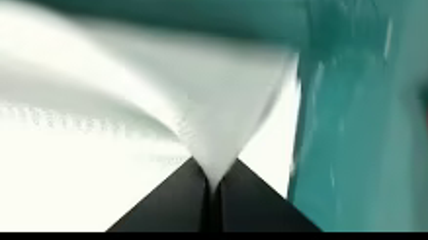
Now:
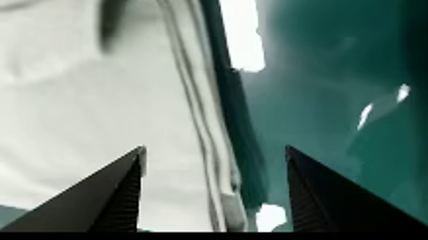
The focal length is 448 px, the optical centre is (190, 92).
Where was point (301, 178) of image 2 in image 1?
on the gripper
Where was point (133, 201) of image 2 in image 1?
on the gripper
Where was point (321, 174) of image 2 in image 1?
on the gripper
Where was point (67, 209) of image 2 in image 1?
on the gripper
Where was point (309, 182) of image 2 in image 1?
on the gripper
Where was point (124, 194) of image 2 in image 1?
on the gripper
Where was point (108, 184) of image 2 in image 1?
on the gripper
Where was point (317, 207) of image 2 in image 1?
on the gripper
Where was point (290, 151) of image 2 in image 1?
on the gripper
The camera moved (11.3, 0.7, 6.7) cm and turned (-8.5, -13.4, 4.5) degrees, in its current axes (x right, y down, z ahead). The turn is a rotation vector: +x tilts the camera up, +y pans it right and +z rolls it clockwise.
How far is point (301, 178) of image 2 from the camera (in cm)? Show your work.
Same point in image 1: it moves with the camera, so can't triangulate
Estimated depth ≈ 14.0 cm
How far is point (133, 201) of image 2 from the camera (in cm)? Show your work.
Same point in image 1: it moves with the camera, so can't triangulate
Estimated depth ≈ 15.3 cm
